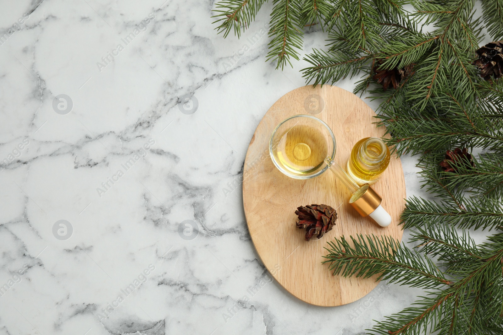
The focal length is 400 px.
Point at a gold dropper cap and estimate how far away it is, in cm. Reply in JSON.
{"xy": [365, 200], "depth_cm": 43.0}
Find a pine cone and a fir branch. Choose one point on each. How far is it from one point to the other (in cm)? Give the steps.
Pine cone: pixel (316, 219), depth ≈ 42.5 cm
Fir branch: pixel (383, 262), depth ≈ 41.6 cm
Difference across the image ≈ 8.1 cm
Depth difference = 42.5 − 41.6 = 0.9 cm
Distance = √(difference across the image² + depth difference²) = √(8.1² + 0.9²) = 8.1 cm
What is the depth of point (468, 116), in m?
0.411
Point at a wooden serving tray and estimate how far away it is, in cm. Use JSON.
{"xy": [322, 189], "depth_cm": 45.3}
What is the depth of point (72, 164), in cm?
47.6
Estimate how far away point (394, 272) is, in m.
0.417
